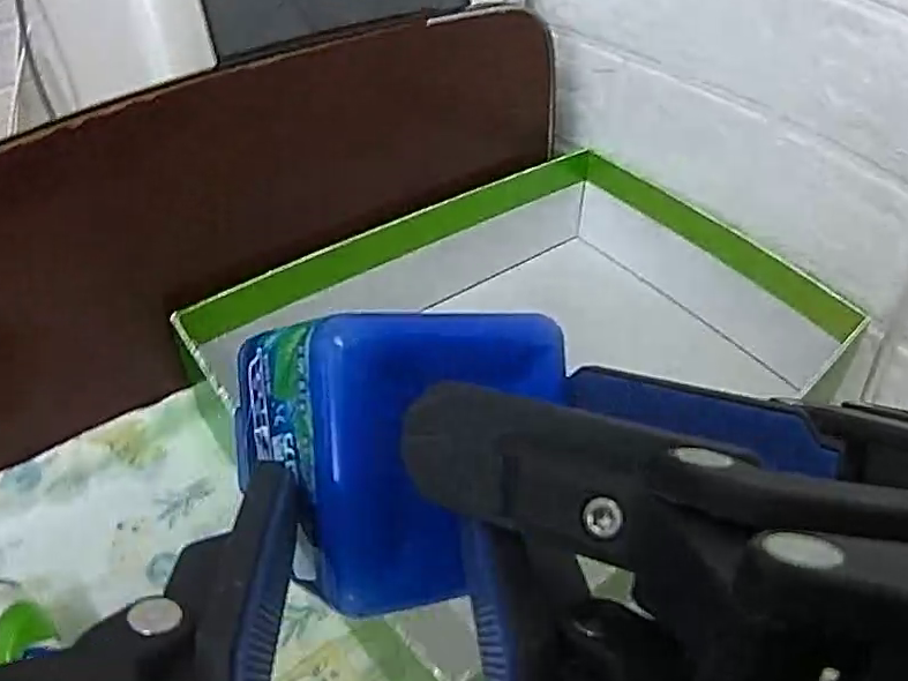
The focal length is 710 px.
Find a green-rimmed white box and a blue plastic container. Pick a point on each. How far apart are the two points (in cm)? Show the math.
Green-rimmed white box: pixel (650, 286), depth ~ 41.7 cm
Blue plastic container: pixel (329, 390), depth ~ 11.4 cm
Gap across the image ~ 17.4 cm
Depth gap = 41.7 - 11.4 = 30.3 cm
Distance = sqrt(gap across the image**2 + depth gap**2) = sqrt(17.4**2 + 30.3**2) = 34.9 cm
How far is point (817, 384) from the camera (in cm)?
26.8
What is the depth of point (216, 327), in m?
0.320
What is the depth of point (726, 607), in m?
0.053
